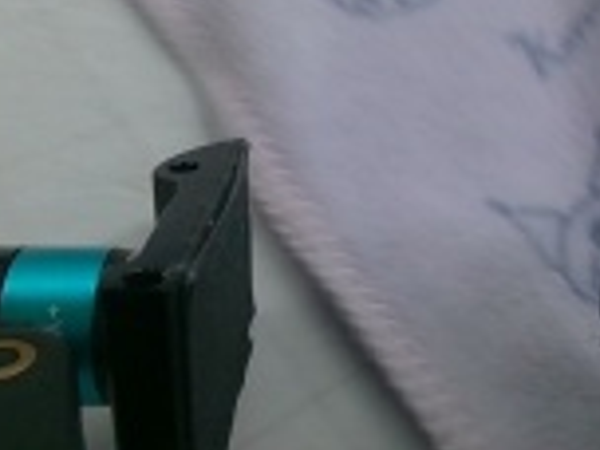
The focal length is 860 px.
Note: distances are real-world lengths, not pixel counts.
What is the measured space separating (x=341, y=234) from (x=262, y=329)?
0.018 m

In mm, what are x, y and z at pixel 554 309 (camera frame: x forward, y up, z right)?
(100, -10, 30)

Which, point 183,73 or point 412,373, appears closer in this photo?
point 412,373

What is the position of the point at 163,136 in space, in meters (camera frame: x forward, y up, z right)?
(0.122, 0.013, -0.019)

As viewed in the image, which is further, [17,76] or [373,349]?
[17,76]

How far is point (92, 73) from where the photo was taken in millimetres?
129

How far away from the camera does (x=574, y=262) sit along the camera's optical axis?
0.107 metres

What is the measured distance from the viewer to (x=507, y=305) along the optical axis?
0.099 m

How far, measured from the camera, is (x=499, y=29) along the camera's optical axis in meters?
0.141

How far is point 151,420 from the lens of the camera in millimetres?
71

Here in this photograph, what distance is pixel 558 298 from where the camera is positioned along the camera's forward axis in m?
0.101

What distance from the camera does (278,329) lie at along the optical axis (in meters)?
0.108

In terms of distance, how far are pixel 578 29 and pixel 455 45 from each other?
0.030 m

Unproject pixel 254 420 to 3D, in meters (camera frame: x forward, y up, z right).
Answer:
(0.104, -0.023, -0.005)

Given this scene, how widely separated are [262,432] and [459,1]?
0.081m

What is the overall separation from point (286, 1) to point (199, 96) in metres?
0.021

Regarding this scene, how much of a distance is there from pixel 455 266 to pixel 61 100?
2.46 inches

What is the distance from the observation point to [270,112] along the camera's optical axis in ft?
0.362

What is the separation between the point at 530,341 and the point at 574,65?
0.063m

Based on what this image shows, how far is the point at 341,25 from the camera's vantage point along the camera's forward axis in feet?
0.417
